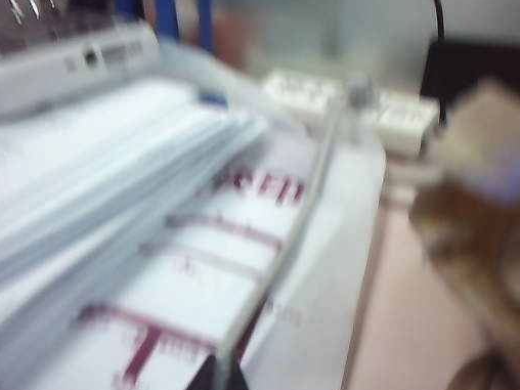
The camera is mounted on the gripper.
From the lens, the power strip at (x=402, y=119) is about 45.7 centimetres away.
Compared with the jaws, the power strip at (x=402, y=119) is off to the right.
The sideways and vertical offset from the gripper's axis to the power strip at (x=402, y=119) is 13.9 centimetres to the right and 9.2 centimetres down.
